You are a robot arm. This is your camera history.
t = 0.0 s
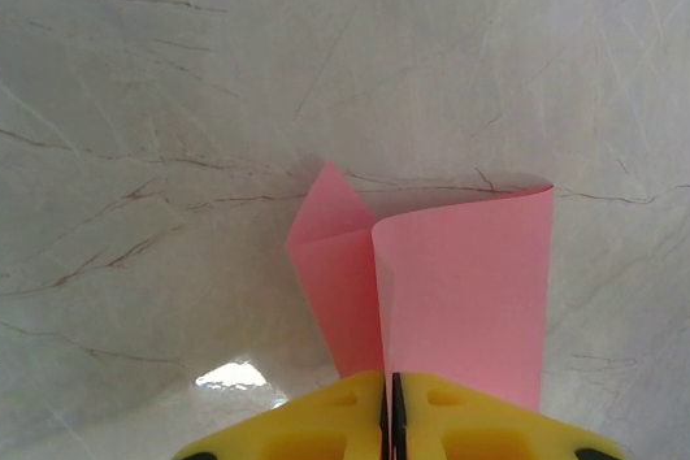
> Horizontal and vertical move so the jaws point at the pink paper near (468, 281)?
right: 1.9 cm, up: 0.1 cm
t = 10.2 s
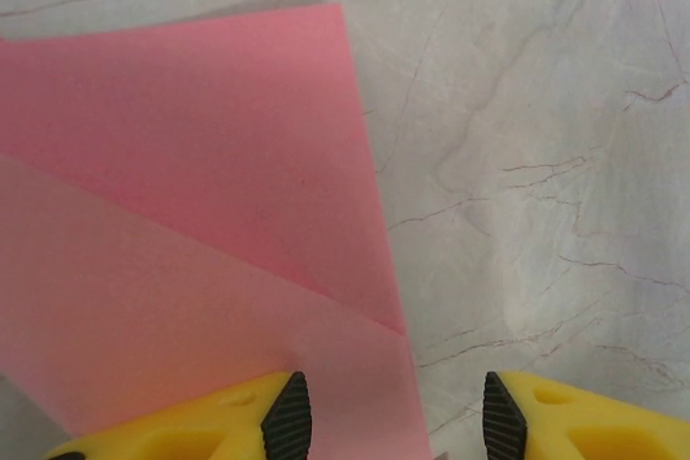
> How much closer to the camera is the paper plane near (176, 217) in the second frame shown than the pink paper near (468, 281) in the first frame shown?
4.5 cm
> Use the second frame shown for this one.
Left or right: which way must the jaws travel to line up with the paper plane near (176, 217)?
left
